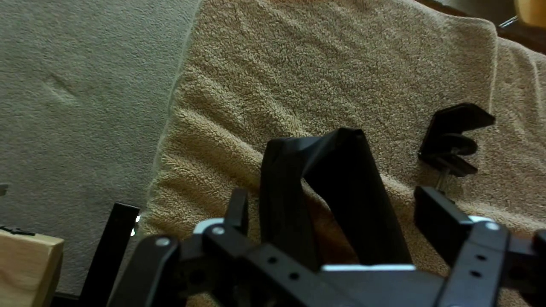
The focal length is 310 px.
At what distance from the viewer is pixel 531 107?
457 mm

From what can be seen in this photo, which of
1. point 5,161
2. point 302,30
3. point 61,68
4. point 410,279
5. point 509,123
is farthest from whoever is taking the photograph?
point 61,68

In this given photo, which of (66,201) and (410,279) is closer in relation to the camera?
(410,279)

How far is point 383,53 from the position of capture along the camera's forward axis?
0.397 m

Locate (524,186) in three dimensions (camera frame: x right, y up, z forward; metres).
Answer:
(0.348, -0.043, 0.438)

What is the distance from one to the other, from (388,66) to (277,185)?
23.2 cm

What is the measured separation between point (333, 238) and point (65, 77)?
3.575 ft

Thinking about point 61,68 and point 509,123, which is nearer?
point 509,123

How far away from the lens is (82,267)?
39.37 inches

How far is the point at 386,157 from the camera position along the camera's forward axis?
0.380 metres

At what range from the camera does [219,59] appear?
336 millimetres

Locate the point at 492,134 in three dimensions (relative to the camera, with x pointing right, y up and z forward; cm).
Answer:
(30.1, 2.9, 43.2)

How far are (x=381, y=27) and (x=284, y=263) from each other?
0.391 m

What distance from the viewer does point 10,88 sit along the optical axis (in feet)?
3.264

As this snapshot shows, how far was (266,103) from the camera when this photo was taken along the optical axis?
344 mm

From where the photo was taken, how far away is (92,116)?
1048mm

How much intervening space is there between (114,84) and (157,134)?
224 mm

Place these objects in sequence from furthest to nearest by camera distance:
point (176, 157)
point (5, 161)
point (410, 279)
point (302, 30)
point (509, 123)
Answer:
1. point (5, 161)
2. point (509, 123)
3. point (302, 30)
4. point (176, 157)
5. point (410, 279)

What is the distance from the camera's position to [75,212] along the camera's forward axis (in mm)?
1008

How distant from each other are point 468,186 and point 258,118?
0.292 meters

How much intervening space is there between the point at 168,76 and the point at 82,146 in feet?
1.209

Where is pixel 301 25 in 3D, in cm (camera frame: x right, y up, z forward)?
(3.1, 15.3, 36.9)

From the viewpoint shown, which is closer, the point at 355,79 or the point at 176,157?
the point at 176,157
